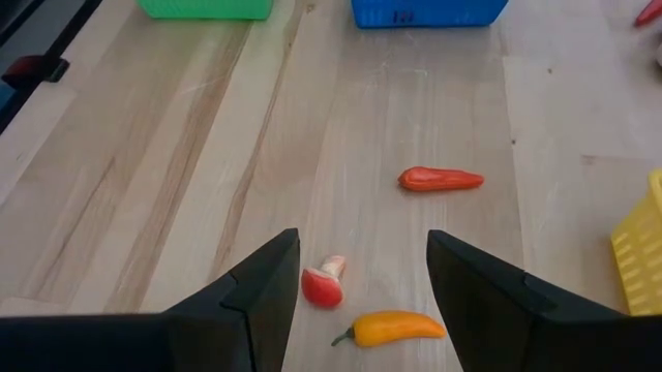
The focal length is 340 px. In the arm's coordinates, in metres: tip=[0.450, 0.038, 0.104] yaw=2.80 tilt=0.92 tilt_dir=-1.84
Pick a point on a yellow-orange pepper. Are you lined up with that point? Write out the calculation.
Yellow-orange pepper: at (383, 327)
Spot straight below the gripper: (365, 312)
Gap right in the picture: about 0.009 m
Gap up in the picture: about -0.011 m
Picture right, in the arm's axes = (cos(yaw), sin(yaw)) = (cos(2.80), sin(2.80)) = (-0.942, 0.335)
Picture up, in the arm's axes = (-sin(yaw), cos(yaw)) = (-0.335, -0.942)
Move = gap right * picture right + gap up * picture up = 0.009 * (-0.942, 0.335) + (-0.011) * (-0.335, -0.942) = (-0.005, 0.013) m
Target = tip + move = (0.450, 0.038) + (-0.005, 0.013) = (0.445, 0.051) m
Length of the move = sqrt((-0.005)^2 + 0.013^2) = 0.014 m
Lined up (within 0.02 m)? 0.014 < 0.02, so yes
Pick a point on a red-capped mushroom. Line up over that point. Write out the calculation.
Red-capped mushroom: at (321, 279)
Spot straight below the gripper: (365, 312)
Gap right in the picture: about -0.024 m
Gap up in the picture: about 0.013 m
Picture right, in the arm's axes = (cos(yaw), sin(yaw)) = (cos(2.80), sin(2.80)) = (-0.942, 0.335)
Picture up, in the arm's axes = (-sin(yaw), cos(yaw)) = (-0.335, -0.942)
Move = gap right * picture right + gap up * picture up = -0.024 * (-0.942, 0.335) + 0.013 * (-0.335, -0.942) = (0.018, -0.020) m
Target = tip + move = (0.450, 0.038) + (0.018, -0.020) = (0.468, 0.018) m
Length of the move = sqrt(0.018^2 + (-0.020)^2) = 0.027 m
Lined up before moving (within 0.02 m)? 0.027 >= 0.02, so no
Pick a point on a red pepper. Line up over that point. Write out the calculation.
Red pepper: at (421, 179)
Spot straight below the gripper: (365, 312)
Gap right in the picture: about 0.041 m
Gap up in the picture: about 0.082 m
Picture right, in the arm's axes = (cos(yaw), sin(yaw)) = (cos(2.80), sin(2.80)) = (-0.942, 0.335)
Picture up, in the arm's axes = (-sin(yaw), cos(yaw)) = (-0.335, -0.942)
Move = gap right * picture right + gap up * picture up = 0.041 * (-0.942, 0.335) + 0.082 * (-0.335, -0.942) = (-0.066, -0.064) m
Target = tip + move = (0.450, 0.038) + (-0.066, -0.064) = (0.384, -0.026) m
Length of the move = sqrt((-0.066)^2 + (-0.064)^2) = 0.092 m
Lined up before moving (within 0.02 m)? 0.092 >= 0.02, so no
